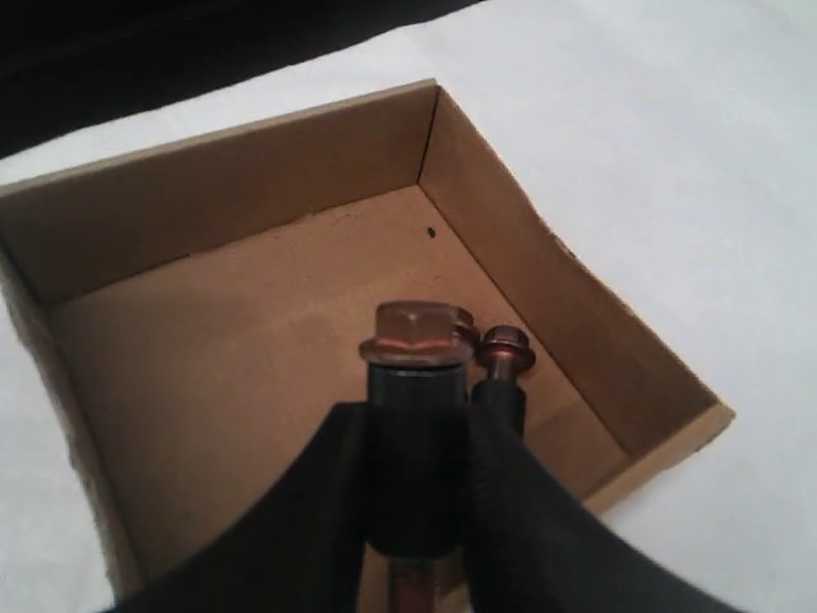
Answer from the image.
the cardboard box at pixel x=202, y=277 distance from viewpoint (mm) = 225
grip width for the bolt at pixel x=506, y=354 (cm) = 1.8
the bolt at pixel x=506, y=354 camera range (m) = 0.213
